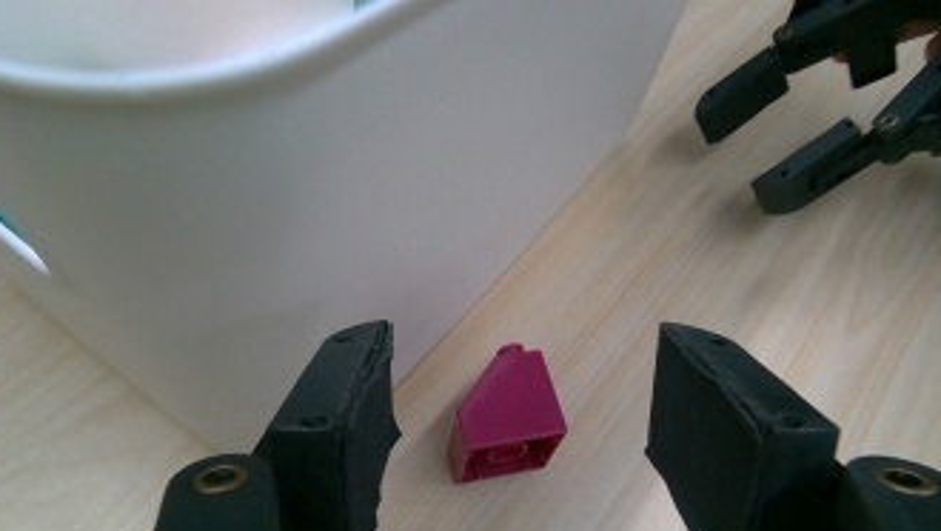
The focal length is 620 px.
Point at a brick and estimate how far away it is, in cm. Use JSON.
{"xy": [511, 418], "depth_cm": 18.4}
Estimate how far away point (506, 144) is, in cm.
16.0
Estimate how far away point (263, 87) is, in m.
0.077
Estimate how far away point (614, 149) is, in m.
0.302
